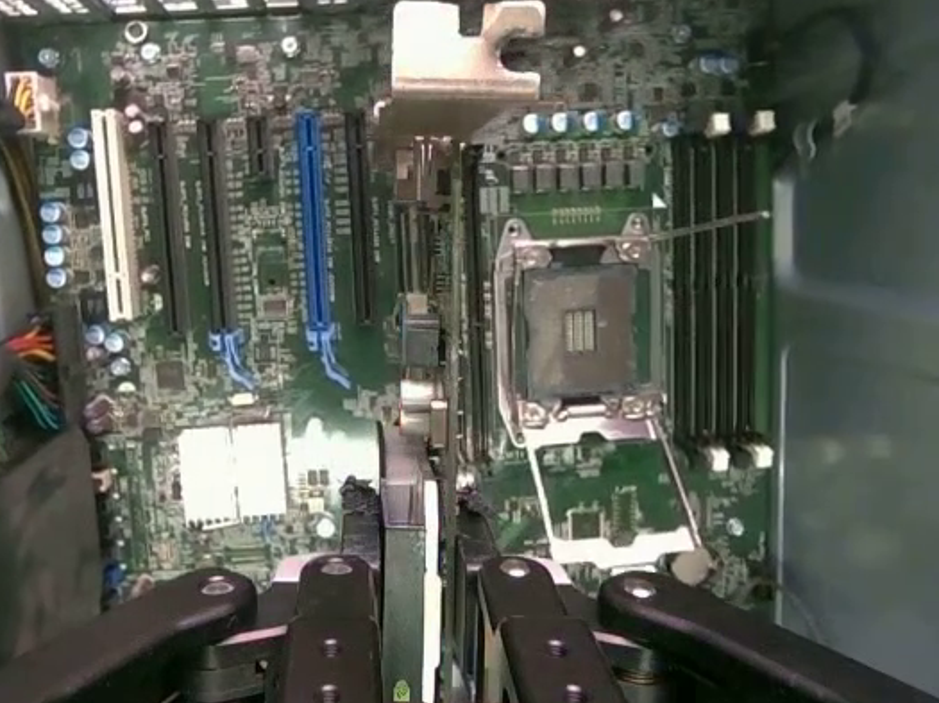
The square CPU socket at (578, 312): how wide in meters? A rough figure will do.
0.05m
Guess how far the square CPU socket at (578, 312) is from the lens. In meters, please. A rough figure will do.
0.31m
